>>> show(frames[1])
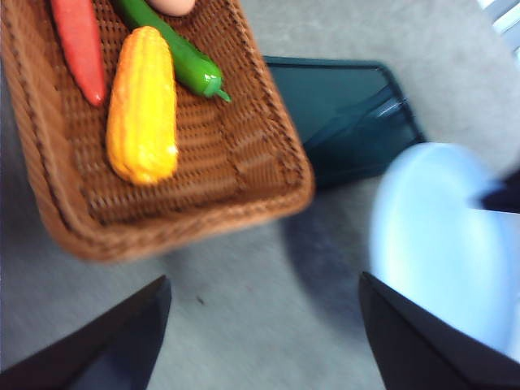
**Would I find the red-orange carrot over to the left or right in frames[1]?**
left

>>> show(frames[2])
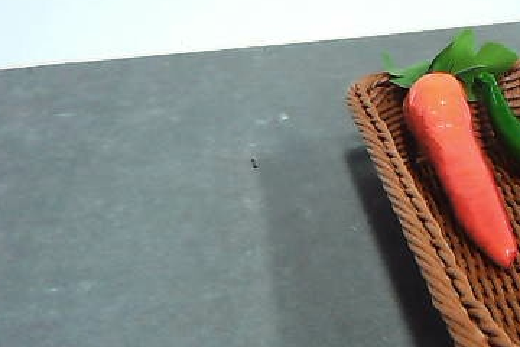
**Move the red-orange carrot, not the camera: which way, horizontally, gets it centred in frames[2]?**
left

